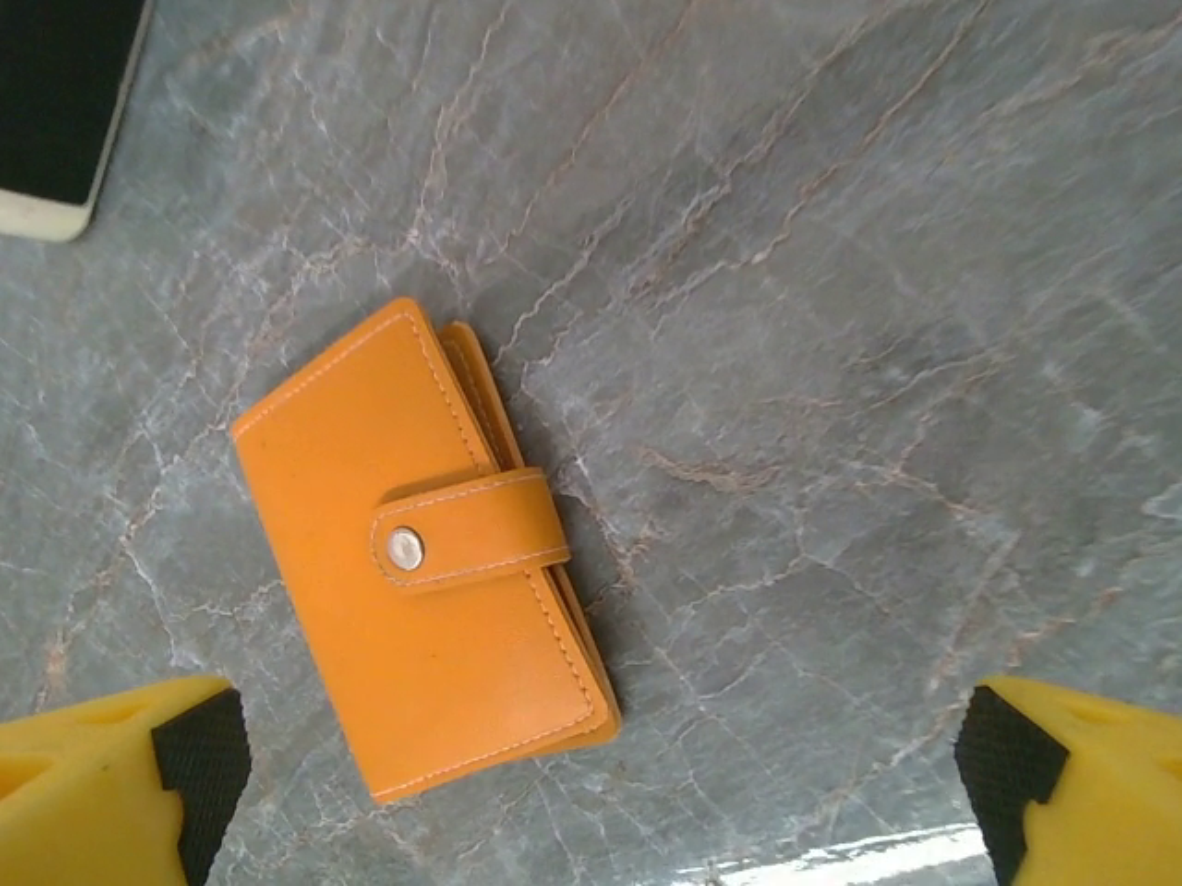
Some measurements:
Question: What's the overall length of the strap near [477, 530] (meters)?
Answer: 0.044 m

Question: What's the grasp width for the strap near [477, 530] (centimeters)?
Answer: 2.1 cm

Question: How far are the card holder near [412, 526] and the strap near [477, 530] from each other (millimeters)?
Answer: 16 mm

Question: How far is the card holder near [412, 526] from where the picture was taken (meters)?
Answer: 0.160 m

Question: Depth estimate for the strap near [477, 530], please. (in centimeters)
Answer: 15.6 cm

